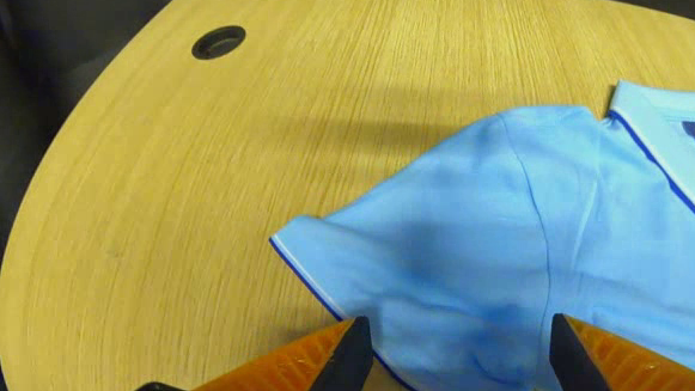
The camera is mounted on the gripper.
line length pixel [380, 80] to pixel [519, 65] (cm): 10.8
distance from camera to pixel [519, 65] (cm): 25.3
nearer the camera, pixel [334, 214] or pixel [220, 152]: pixel [334, 214]
